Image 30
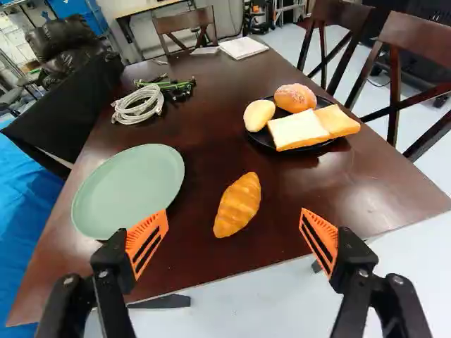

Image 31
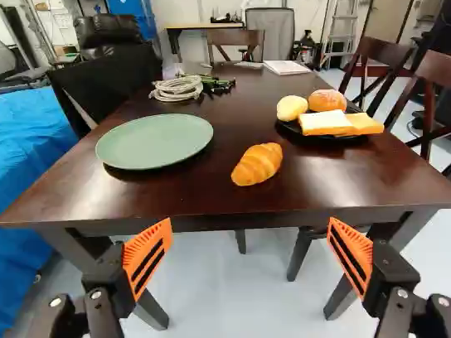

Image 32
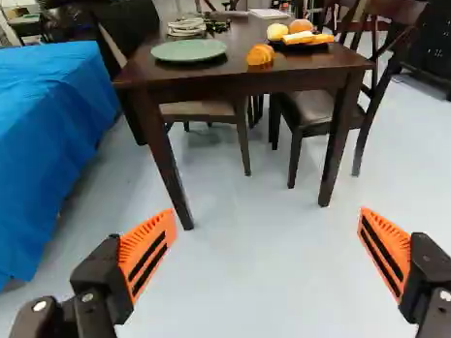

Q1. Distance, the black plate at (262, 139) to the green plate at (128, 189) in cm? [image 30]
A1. About 34.0 centimeters.

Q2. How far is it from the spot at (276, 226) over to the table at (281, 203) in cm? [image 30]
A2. About 4.6 centimeters.

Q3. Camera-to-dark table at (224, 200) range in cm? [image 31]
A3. About 32.4 centimeters.

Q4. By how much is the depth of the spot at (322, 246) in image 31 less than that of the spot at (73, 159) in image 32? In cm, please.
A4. 37.3 centimeters.

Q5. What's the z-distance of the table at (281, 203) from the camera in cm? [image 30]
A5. About 31.8 centimeters.

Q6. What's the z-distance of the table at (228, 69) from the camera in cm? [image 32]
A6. About 69.4 centimeters.

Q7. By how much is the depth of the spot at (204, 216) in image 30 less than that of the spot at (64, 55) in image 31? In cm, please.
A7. 287.3 centimeters.

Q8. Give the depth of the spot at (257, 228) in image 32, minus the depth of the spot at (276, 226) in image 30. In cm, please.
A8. 78.6 centimeters.

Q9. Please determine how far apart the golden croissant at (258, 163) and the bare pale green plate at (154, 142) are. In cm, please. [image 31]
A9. About 27.0 centimeters.

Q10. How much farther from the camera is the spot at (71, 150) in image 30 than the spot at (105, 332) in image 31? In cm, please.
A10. 46.4 centimeters.

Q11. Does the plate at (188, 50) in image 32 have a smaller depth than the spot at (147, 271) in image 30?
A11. No.

